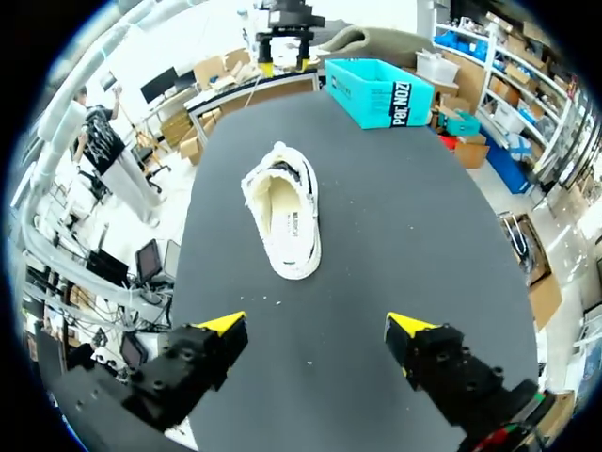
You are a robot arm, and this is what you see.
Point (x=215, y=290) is 0.0 cm above the table.
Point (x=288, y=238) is 3.1 cm above the table.
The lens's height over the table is 28.0 cm.
